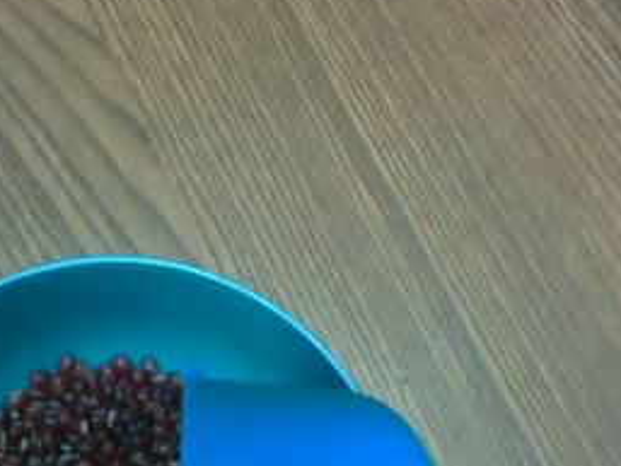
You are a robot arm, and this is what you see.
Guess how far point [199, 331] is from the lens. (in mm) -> Looking through the camera, point [199, 331] is about 261 millimetres away.
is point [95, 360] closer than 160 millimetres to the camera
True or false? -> false
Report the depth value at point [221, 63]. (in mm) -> Looking through the camera, point [221, 63] is about 371 millimetres away.
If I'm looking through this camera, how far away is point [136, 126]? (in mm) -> In camera coordinates, point [136, 126] has a depth of 351 millimetres.
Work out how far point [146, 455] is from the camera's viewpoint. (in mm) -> Point [146, 455] is at a depth of 258 millimetres.
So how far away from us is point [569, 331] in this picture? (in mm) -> The camera sees point [569, 331] at a depth of 374 millimetres.
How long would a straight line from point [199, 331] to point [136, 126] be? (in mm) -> The distance separating point [199, 331] and point [136, 126] is roughly 128 millimetres.
